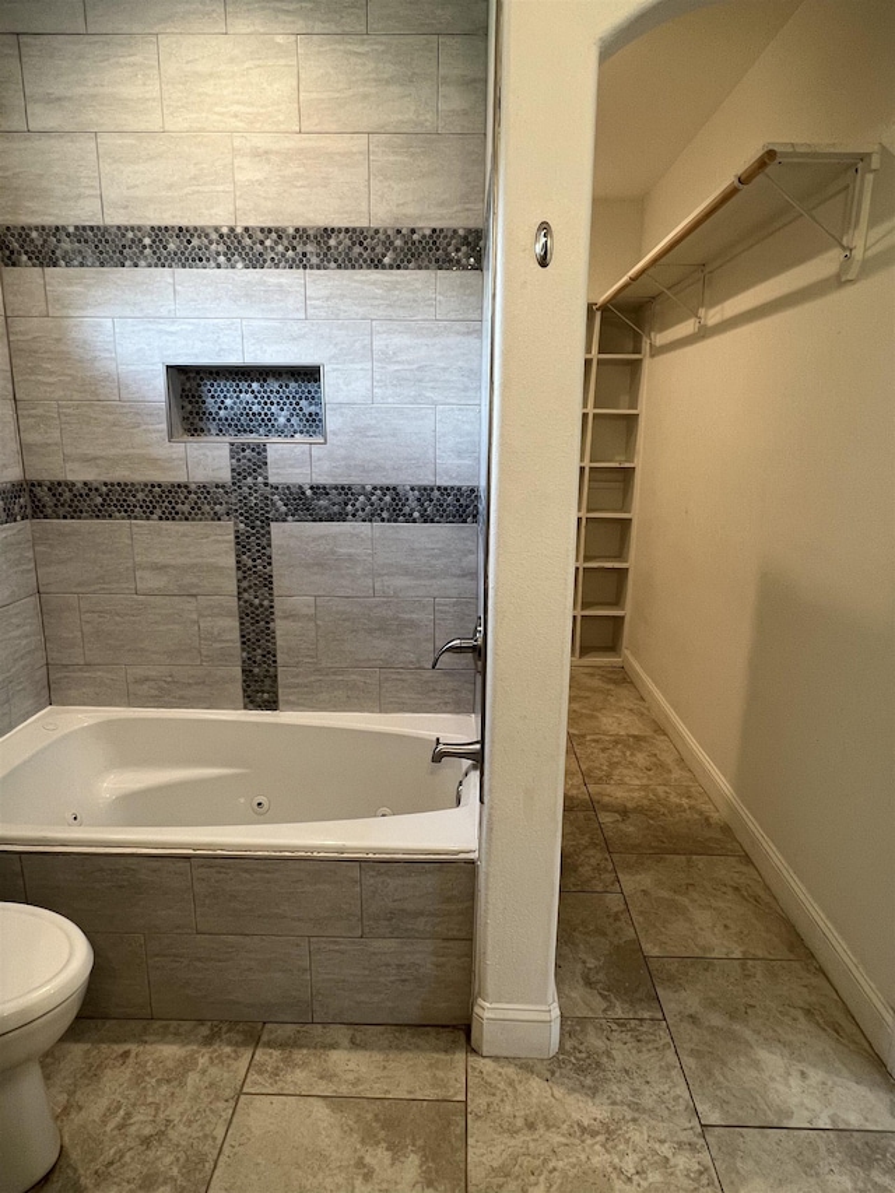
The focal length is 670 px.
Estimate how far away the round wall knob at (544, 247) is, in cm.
115.9
